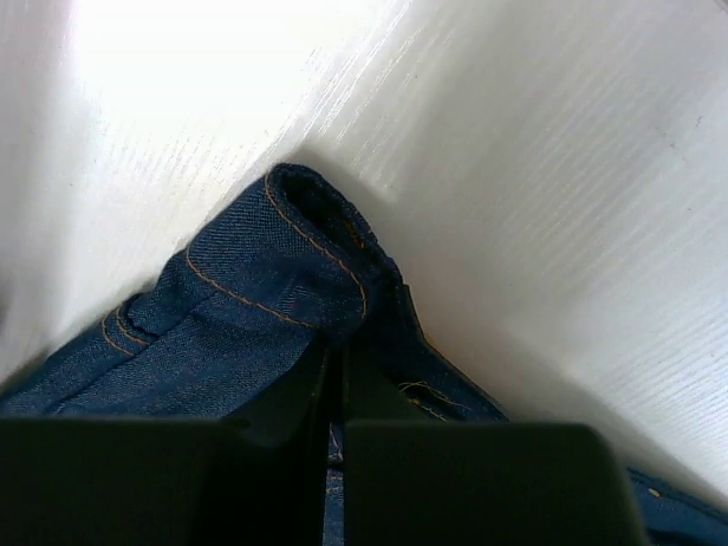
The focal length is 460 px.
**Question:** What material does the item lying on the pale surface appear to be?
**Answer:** It appears to be made of dark blue denim fabric.

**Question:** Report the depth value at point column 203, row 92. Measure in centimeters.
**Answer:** 10.7

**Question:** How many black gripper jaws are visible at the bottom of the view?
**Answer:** Two

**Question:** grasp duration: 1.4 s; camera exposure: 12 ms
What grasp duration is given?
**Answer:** 1.4 s

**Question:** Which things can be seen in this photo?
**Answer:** A dark blue garment with orange stitching, a pale surface under it, and the black jaws of a gripper.

